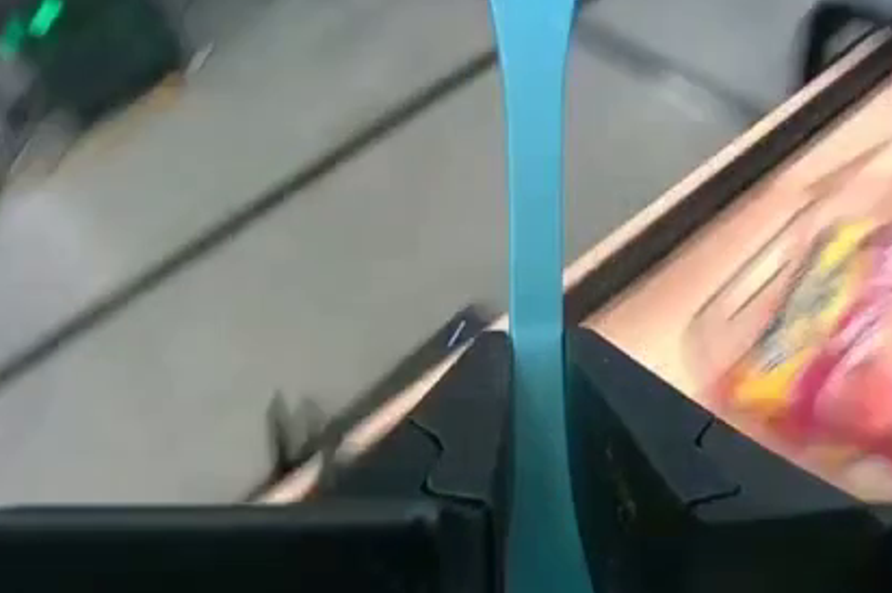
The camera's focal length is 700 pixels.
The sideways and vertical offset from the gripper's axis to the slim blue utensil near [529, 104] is 0.2 centimeters to the left and 3.7 centimeters up.
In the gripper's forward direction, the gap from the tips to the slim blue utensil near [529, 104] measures 1.6 centimeters.
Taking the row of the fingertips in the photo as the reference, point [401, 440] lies below it.
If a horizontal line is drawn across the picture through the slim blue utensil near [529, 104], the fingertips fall below it.
